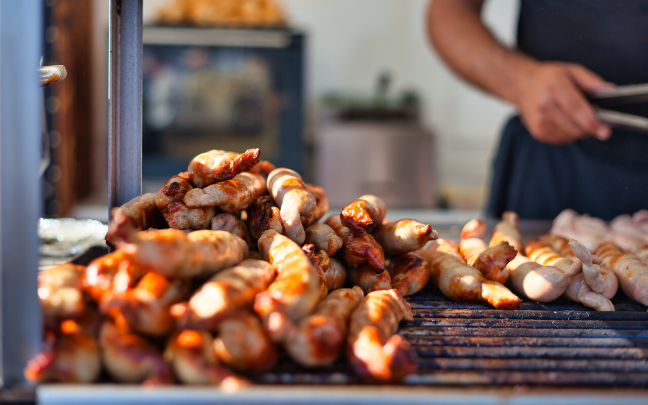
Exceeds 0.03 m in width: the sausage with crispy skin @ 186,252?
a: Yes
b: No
a: Yes
